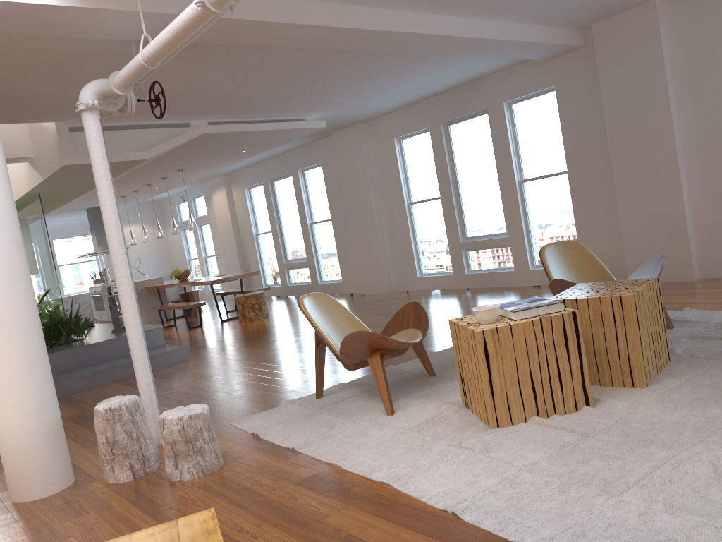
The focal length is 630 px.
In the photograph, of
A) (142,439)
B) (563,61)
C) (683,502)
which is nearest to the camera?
(683,502)

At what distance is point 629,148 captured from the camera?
6558mm

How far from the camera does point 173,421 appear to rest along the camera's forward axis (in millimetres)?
3235

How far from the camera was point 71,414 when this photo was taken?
5.26 m

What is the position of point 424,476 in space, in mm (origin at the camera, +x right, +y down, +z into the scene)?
(278, 902, 2755)

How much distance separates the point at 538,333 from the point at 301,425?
1552mm

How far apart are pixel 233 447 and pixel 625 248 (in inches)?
196

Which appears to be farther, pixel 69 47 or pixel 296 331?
pixel 296 331

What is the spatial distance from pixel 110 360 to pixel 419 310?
4.16 metres

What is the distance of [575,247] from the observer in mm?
4992

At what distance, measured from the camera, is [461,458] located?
9.41 feet

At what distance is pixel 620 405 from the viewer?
3.13 meters

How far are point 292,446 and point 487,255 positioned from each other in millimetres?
5645

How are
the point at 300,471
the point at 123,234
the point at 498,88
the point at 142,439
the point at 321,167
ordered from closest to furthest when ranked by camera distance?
the point at 300,471 → the point at 142,439 → the point at 123,234 → the point at 498,88 → the point at 321,167

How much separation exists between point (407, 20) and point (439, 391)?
3049mm

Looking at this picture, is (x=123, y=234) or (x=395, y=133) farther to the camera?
(x=395, y=133)

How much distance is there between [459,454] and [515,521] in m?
0.69

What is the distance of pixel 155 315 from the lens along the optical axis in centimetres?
1200

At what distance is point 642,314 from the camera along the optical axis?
11.3 feet

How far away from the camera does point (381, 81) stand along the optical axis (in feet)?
23.4

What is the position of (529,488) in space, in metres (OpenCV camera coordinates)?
(0.66, 0.86, 2.47)

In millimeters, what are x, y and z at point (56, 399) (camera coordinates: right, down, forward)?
(-1703, 715, 3493)
